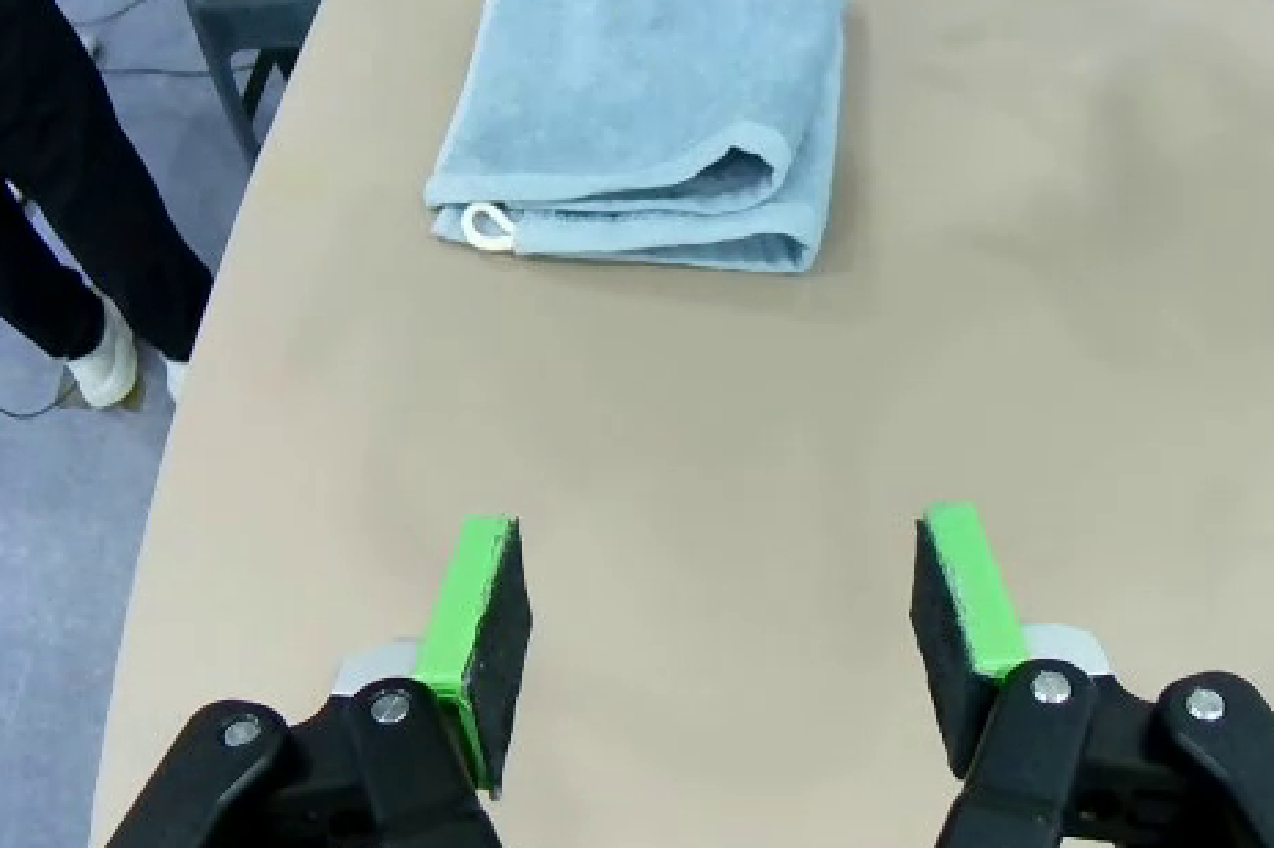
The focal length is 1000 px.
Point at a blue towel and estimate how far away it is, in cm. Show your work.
Pixel: (646, 119)
Edges: (460, 102), (835, 129)
Apparent span = sqrt((835 - 460)**2 + (129 - 102)**2) = 376 px
True span ~ 19.7 cm
Distance = focal length * true span / apparent span = 1000 * 19.7 / 376 = 52.4 cm
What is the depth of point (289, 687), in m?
0.360
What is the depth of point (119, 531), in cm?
130.4
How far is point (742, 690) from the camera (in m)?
0.357
